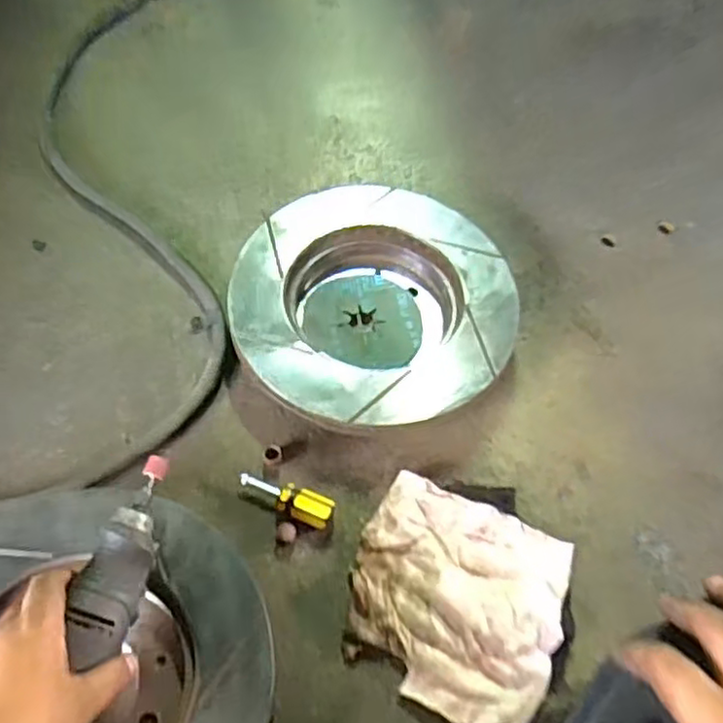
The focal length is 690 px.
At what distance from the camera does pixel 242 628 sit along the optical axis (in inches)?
18.26

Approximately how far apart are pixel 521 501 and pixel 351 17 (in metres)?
0.668

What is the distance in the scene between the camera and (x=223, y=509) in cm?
54.5

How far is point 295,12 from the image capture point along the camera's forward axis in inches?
35.20

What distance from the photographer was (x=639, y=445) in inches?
23.64

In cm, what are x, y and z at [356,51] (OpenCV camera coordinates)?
(-0.7, -38.8, 86.3)

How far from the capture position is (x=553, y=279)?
691 mm

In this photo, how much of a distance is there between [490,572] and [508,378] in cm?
18.0

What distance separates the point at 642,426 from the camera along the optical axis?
61.2cm

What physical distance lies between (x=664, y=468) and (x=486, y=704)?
252 millimetres

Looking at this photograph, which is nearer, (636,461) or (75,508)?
(75,508)

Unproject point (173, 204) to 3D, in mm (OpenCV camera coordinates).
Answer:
(-198, -166, 726)

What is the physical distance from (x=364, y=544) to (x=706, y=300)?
422 mm

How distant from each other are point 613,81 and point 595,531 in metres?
0.587

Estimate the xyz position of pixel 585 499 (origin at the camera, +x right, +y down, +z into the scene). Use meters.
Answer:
(0.186, 0.115, 0.570)

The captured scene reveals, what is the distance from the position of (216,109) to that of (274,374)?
0.404 m

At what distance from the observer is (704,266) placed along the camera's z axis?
0.702 m

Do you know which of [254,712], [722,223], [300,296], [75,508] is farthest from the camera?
[722,223]

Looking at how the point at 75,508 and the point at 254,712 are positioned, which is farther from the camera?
the point at 75,508

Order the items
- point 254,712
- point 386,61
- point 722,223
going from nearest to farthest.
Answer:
point 254,712
point 722,223
point 386,61

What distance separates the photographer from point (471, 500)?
55.3cm

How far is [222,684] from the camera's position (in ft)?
1.461

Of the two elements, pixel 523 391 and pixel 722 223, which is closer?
pixel 523 391
